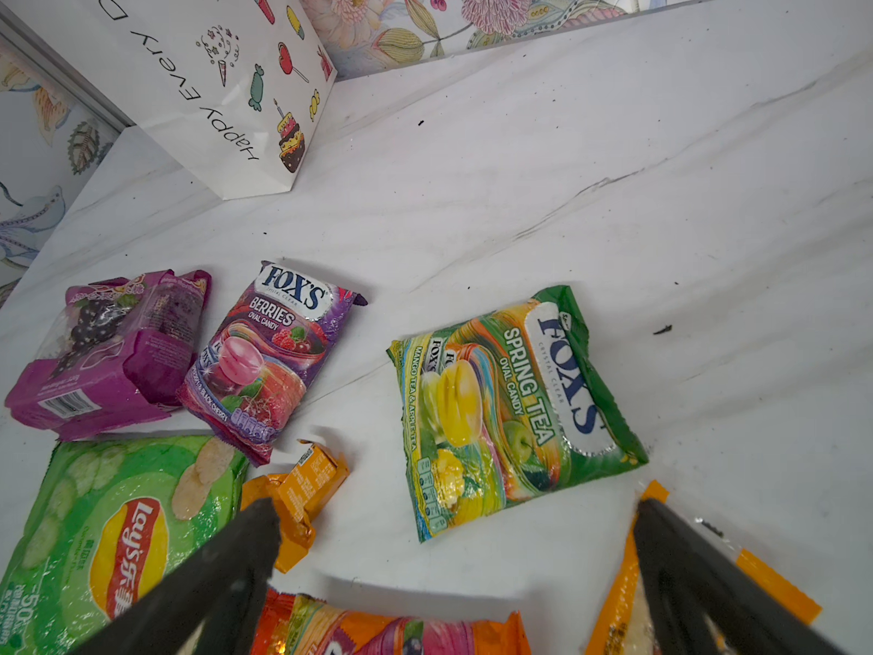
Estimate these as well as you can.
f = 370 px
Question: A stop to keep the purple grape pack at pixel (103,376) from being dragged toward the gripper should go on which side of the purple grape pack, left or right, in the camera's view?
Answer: Right.

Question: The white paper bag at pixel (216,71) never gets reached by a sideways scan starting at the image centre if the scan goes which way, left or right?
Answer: Right.

